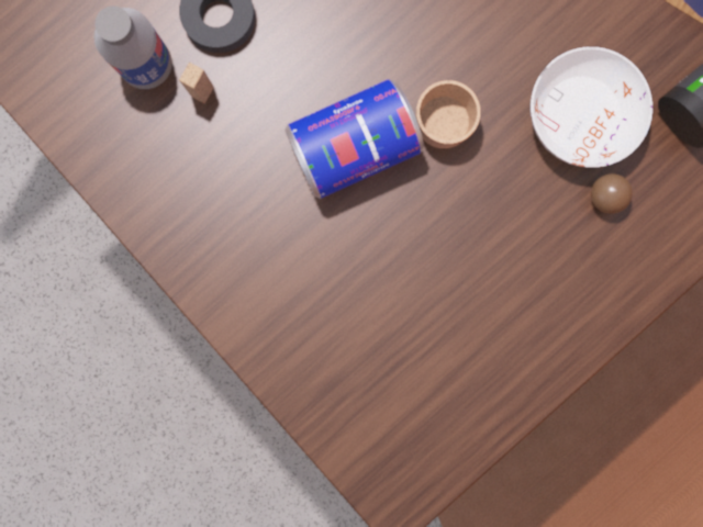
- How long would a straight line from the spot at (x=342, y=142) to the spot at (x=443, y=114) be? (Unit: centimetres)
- about 13 centimeters
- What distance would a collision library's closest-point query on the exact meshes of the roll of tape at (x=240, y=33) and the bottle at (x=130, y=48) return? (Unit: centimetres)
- about 2 centimeters
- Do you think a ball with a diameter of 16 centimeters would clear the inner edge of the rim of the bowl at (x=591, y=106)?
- no
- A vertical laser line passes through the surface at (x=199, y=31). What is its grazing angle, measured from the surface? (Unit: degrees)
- about 90°
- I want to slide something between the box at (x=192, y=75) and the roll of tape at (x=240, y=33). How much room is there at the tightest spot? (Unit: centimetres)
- about 3 centimeters
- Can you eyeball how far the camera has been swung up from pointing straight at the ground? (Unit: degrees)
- about 3°
